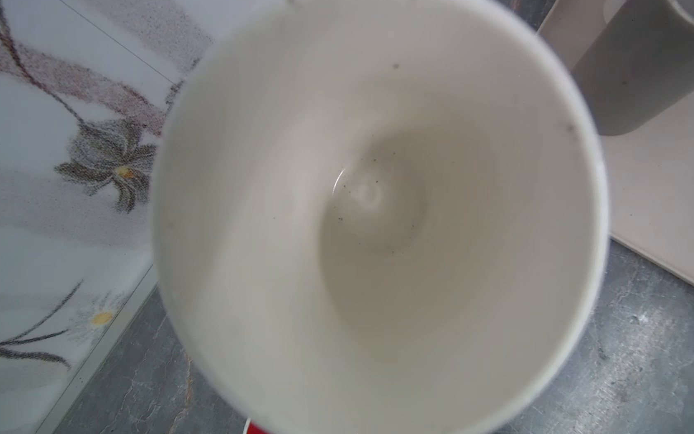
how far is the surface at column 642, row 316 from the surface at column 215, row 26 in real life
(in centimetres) About 47.6 centimetres
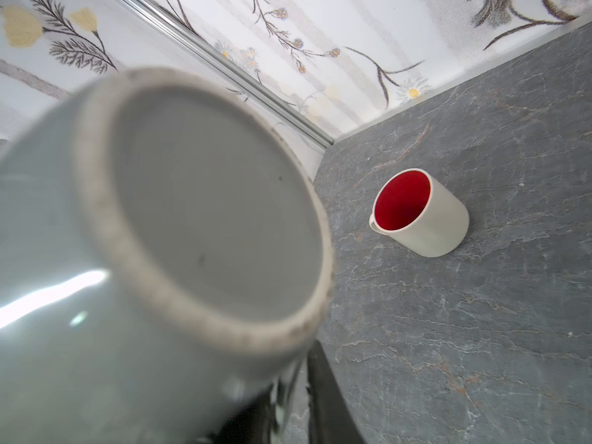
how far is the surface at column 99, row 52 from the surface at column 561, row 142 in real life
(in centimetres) About 84.1 centimetres
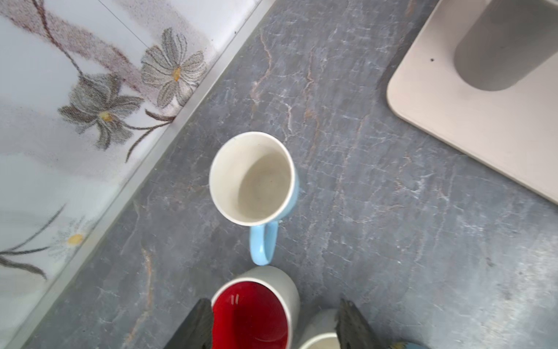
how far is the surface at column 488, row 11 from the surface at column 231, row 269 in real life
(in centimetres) About 39.5 centimetres
